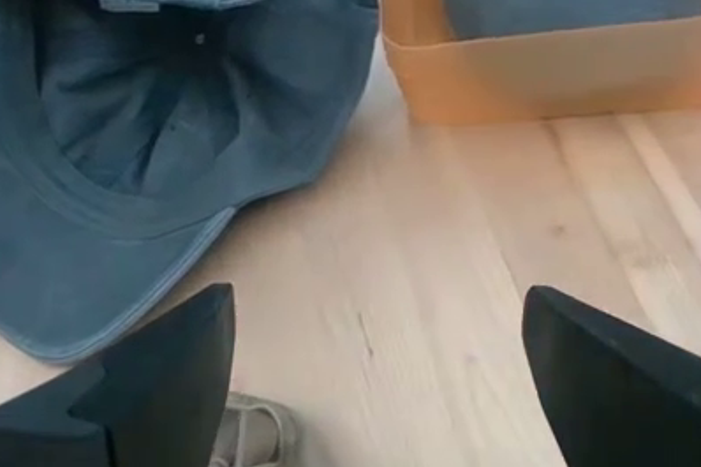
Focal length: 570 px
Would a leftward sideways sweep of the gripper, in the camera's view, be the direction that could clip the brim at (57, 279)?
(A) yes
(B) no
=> A
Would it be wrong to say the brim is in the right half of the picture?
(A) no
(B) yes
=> B
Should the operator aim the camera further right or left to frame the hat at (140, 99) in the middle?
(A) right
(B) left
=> B
